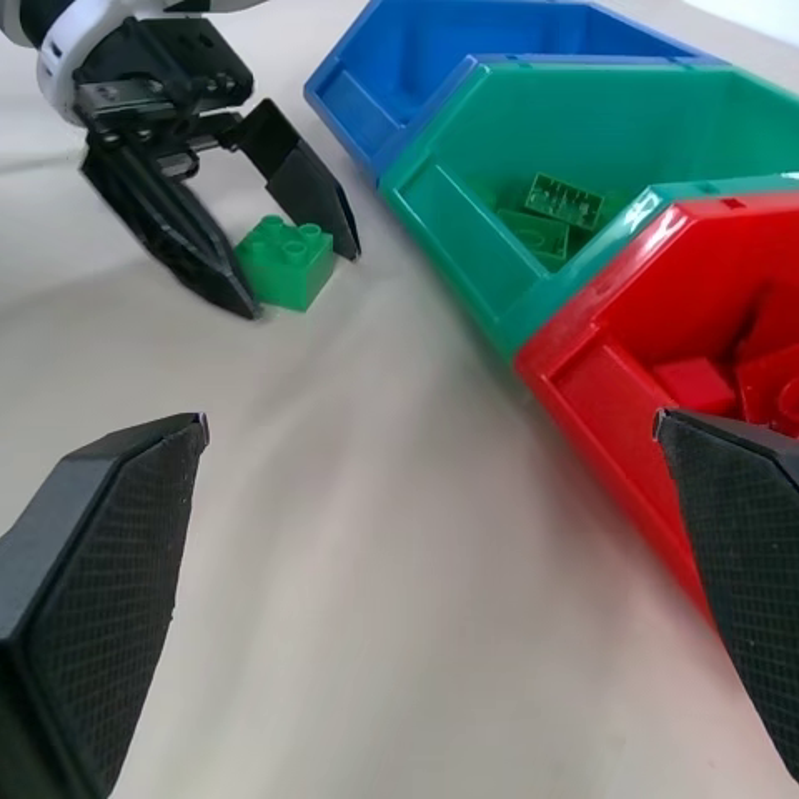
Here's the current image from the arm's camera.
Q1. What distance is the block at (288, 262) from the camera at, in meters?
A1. 0.246 m

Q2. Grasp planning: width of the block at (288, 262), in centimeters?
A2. 3.8 cm

